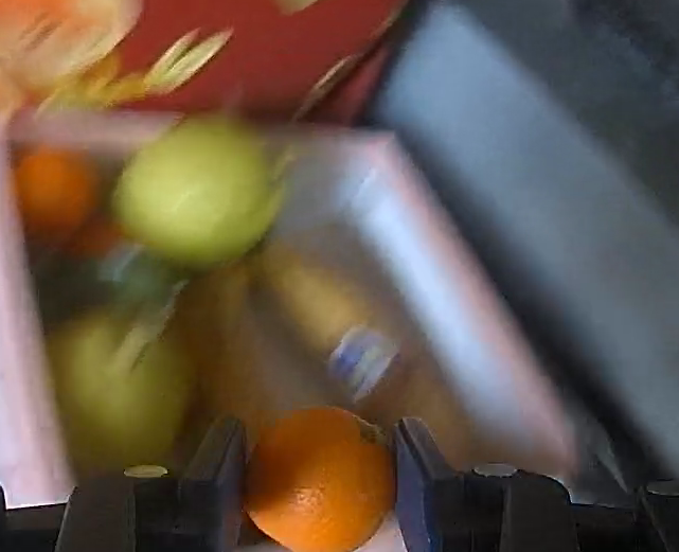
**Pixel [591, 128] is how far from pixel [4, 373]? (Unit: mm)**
Best guess: 287 millimetres.

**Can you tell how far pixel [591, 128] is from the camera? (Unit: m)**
0.373 metres.

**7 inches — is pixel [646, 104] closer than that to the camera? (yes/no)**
No

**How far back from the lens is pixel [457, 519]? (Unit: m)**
Around 0.103 metres.

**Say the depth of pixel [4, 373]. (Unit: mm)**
Roughly 257 millimetres from the viewpoint.

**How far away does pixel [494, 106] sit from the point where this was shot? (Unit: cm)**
I'd say 40.3 centimetres.

